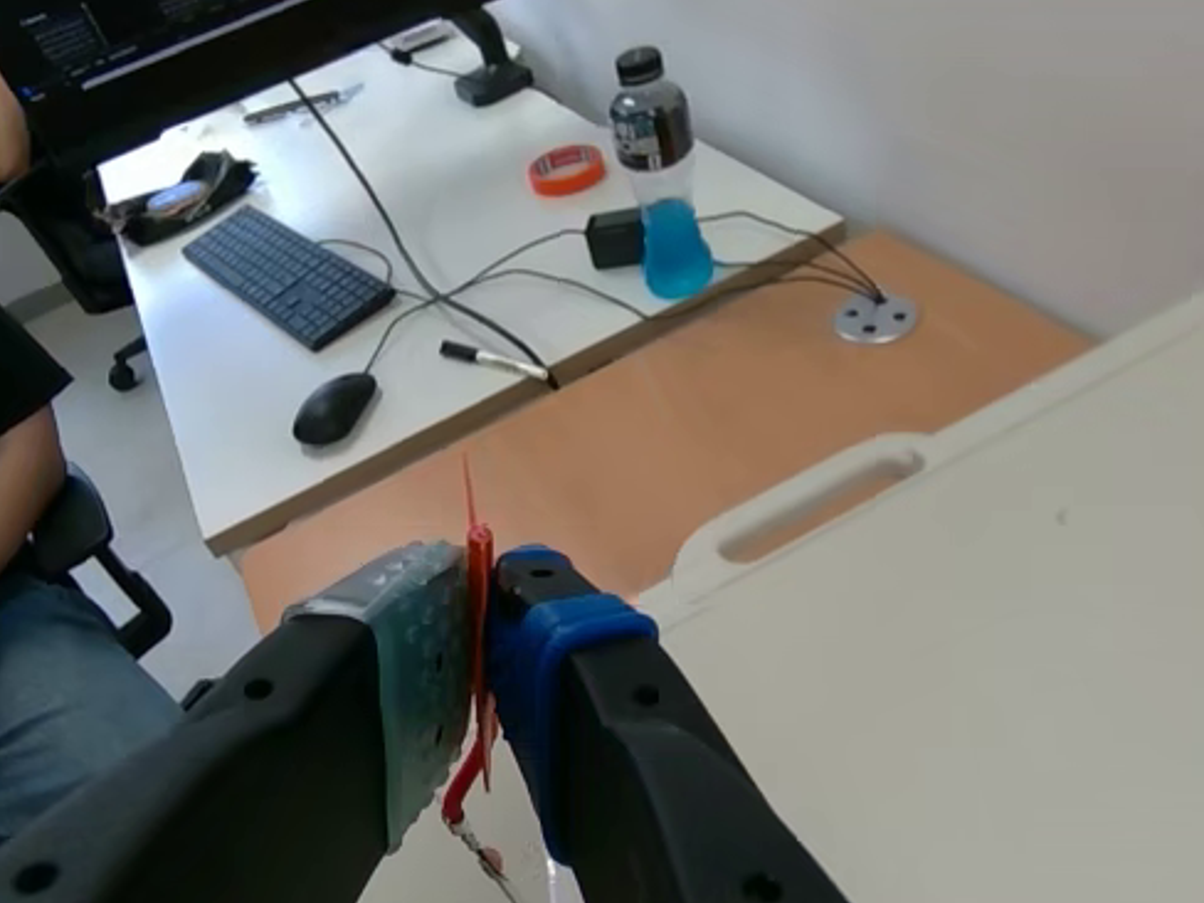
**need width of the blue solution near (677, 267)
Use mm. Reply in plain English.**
The breadth of the blue solution near (677, 267) is about 56 mm.

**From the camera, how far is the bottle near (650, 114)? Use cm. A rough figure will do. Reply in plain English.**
The bottle near (650, 114) sits 81 cm from the camera.

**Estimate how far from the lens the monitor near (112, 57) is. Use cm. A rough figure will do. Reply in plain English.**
Relative to the camera, the monitor near (112, 57) sits at a depth of 108 cm.

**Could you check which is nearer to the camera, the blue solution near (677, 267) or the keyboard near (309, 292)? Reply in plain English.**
Of the blue solution near (677, 267) and the keyboard near (309, 292), the one in front from the camera's view is the blue solution.

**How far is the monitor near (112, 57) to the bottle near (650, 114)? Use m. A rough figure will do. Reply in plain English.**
A straight line from the monitor near (112, 57) to the bottle near (650, 114) would be 0.67 m long.

